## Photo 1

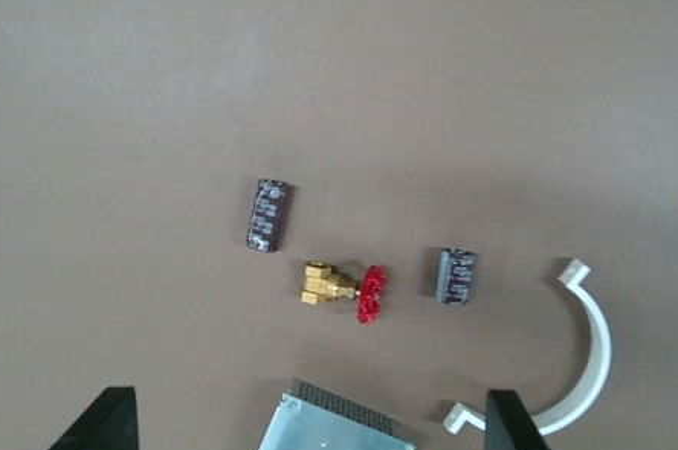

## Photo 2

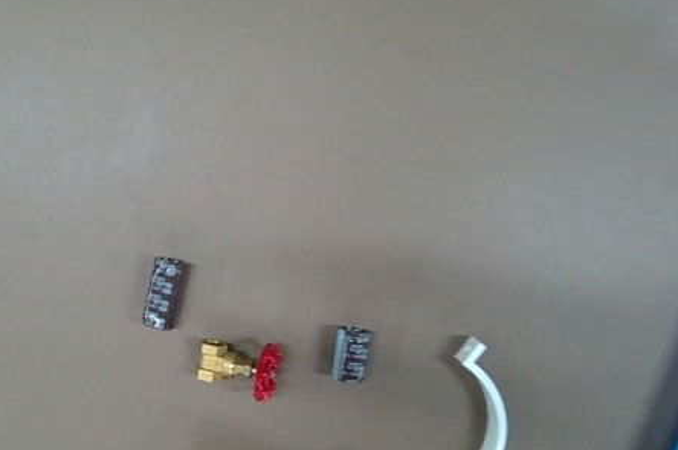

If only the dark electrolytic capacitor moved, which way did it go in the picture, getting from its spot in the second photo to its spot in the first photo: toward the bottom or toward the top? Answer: Toward the top
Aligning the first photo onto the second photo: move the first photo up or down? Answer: Down
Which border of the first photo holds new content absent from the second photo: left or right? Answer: Left
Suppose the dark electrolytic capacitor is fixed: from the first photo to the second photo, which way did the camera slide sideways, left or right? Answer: Right
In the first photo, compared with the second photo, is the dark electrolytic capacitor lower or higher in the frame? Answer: Higher
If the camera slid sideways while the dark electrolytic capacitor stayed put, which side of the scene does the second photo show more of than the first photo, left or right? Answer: Right
